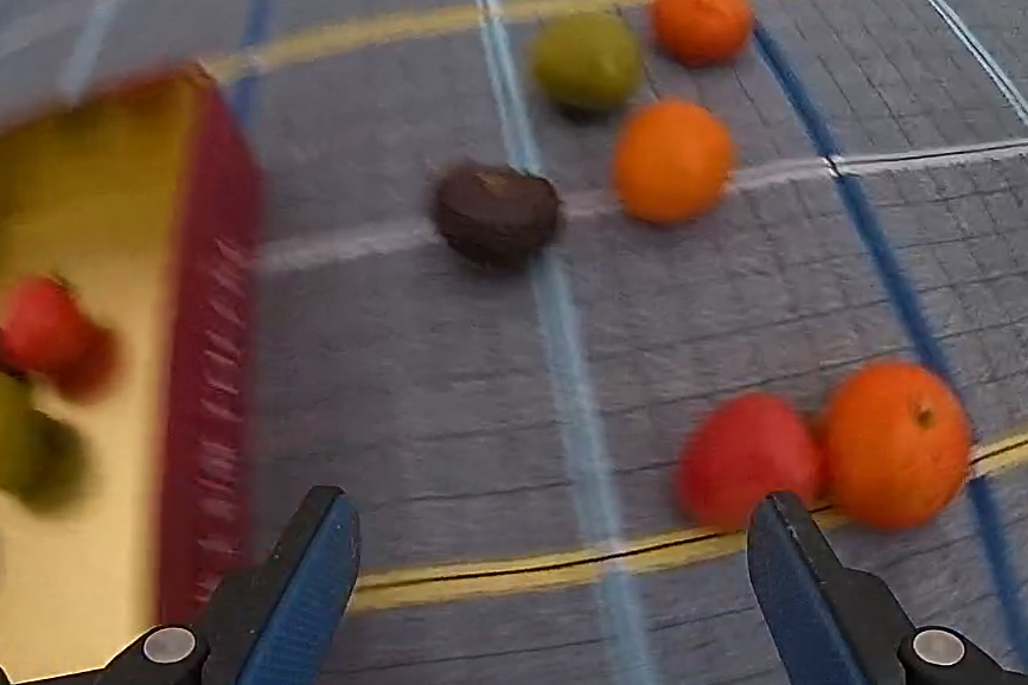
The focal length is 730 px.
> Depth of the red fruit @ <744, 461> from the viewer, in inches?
6.2 in
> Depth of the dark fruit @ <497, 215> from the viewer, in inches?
7.7 in
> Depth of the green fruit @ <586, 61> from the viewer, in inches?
8.9 in
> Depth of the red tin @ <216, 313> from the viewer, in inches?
7.2 in
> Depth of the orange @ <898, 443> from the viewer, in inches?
5.9 in
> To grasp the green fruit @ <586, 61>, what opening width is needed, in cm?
3.6 cm
